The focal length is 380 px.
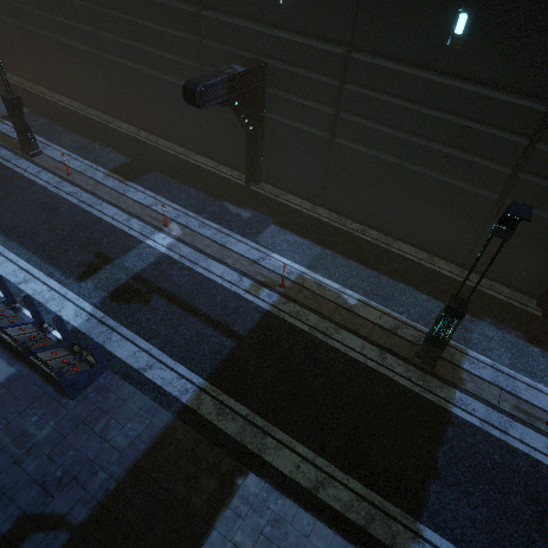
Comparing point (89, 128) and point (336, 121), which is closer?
point (336, 121)

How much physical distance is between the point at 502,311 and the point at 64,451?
12.7 meters

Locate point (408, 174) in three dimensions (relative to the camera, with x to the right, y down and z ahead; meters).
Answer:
(4.62, -3.40, 12.44)

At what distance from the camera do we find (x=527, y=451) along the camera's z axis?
904 centimetres

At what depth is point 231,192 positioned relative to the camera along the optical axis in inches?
622

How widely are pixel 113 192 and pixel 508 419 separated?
49.9 ft

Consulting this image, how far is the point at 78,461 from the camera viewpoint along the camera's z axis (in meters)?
8.51

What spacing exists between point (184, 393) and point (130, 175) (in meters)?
10.3

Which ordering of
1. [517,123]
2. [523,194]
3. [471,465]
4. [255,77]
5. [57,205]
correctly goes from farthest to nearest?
[57,205] > [255,77] > [523,194] > [517,123] > [471,465]

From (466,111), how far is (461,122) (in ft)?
1.12

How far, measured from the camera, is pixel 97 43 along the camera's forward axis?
17151mm

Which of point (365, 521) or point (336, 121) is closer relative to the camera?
point (365, 521)

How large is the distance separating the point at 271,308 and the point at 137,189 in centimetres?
791

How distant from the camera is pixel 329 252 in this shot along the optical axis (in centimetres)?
1358

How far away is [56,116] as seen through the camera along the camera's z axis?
19272mm

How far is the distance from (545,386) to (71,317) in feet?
43.7

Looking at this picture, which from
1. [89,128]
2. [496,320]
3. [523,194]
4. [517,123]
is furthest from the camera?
[89,128]

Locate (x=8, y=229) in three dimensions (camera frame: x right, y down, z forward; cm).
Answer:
(-885, -156, 1334)

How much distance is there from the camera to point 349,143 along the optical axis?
514 inches

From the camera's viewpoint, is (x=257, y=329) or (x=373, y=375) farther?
(x=257, y=329)

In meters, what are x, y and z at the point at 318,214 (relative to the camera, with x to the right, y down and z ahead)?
(1.85, -2.42, 15.12)

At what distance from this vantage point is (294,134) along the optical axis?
1407cm

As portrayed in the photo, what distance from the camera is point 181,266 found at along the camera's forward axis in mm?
12615
